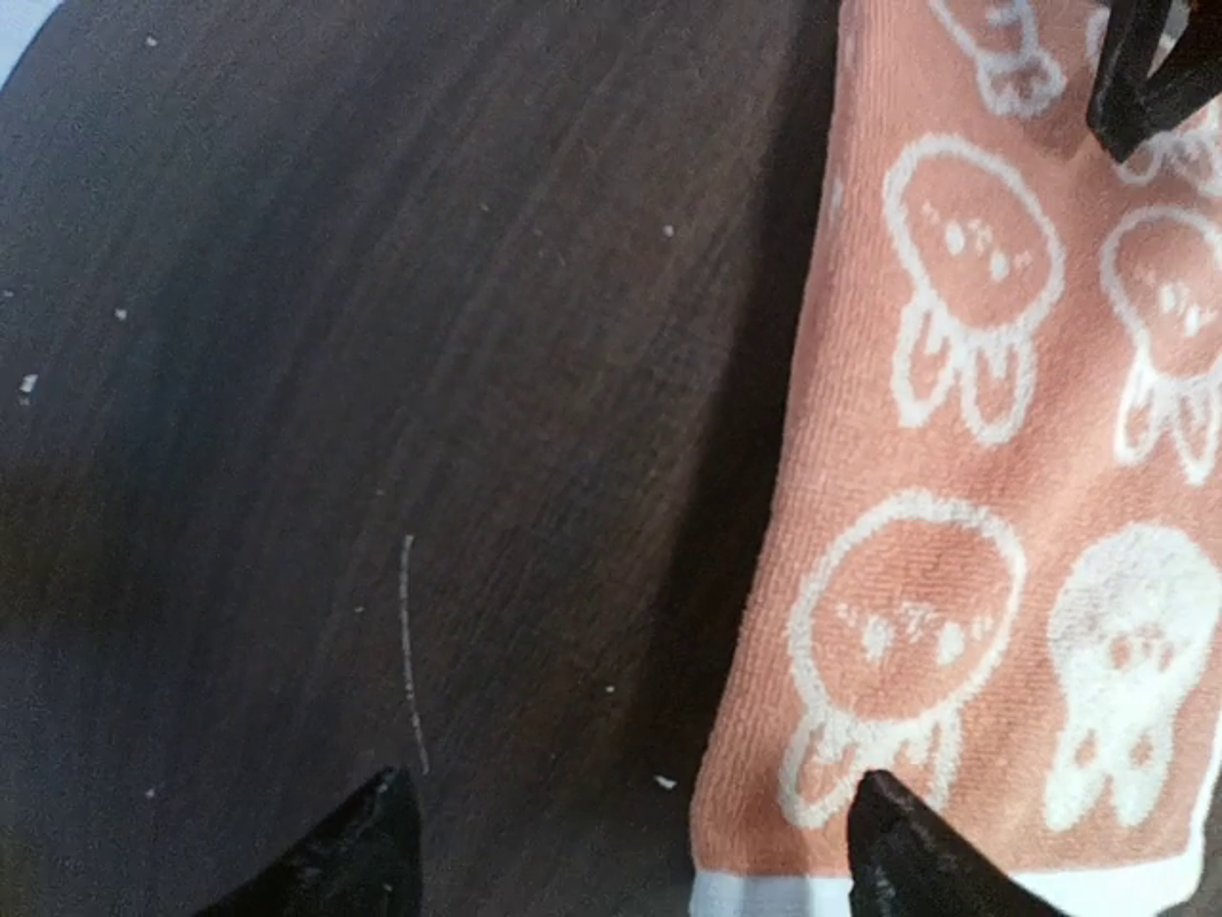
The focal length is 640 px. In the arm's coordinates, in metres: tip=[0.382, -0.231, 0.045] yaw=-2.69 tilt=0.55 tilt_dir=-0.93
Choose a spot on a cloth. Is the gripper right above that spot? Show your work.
Cloth: at (982, 619)
Spot straight below the gripper: (652, 746)
Error right in the image ≈ 0.066 m
Error up in the image ≈ 0.028 m
Image right, in the arm's axes = (cos(yaw), sin(yaw)) = (cos(-2.69), sin(-2.69)) = (-0.900, -0.436)
Image up, in the arm's axes = (-sin(yaw), cos(yaw)) = (0.436, -0.900)
Move = error right · image right + error up · image up = 0.066 · (-0.900, -0.436) + 0.028 · (0.436, -0.900) = (-0.047, -0.054) m
Target = tip + move = (0.382, -0.231) + (-0.047, -0.054) = (0.335, -0.285) m
Length of the move = √((-0.047)² + (-0.054)²) = 0.072 m
Lined up (within 0.02 m)? 0.072 ≥ 0.02, so no
